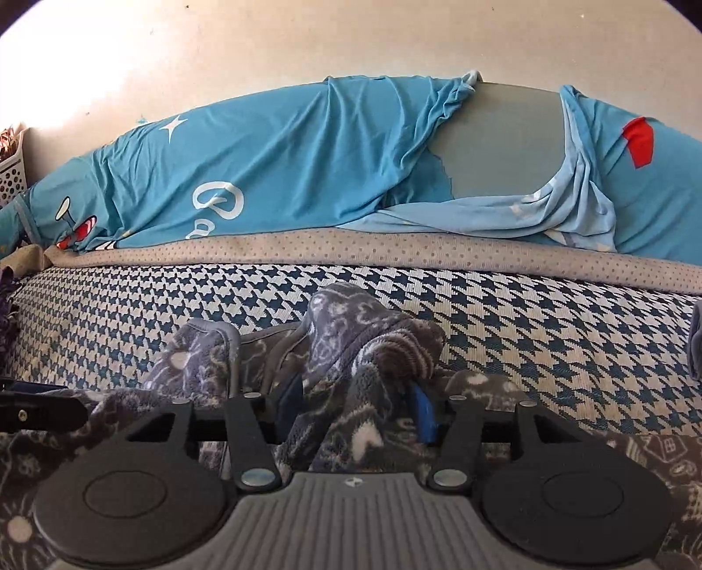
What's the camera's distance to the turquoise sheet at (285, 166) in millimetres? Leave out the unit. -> 313
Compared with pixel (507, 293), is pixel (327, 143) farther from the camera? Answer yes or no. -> Yes.
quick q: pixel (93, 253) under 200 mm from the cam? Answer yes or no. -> No.
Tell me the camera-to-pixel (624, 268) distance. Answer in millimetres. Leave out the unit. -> 240
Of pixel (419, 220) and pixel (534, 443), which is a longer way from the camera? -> pixel (419, 220)
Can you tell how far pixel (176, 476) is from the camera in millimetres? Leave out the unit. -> 50
